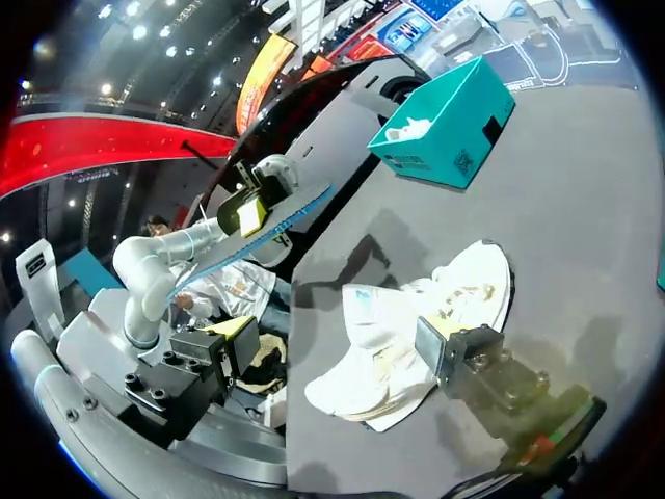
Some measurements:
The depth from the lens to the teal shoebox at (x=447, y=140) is thirty-four centimetres.
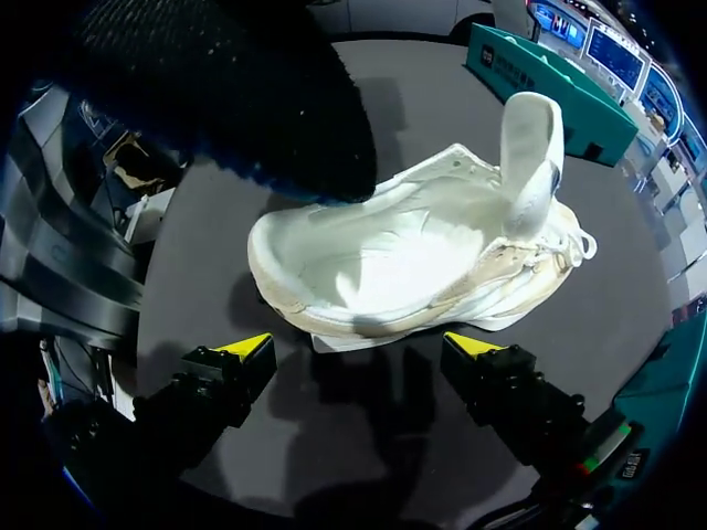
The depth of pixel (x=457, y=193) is thirteen centimetres.
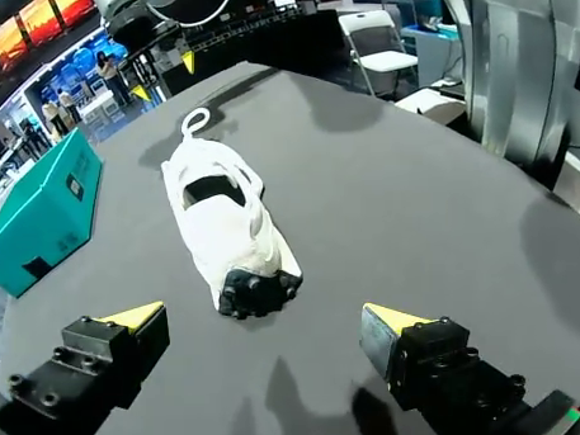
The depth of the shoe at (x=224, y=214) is nineteen centimetres.
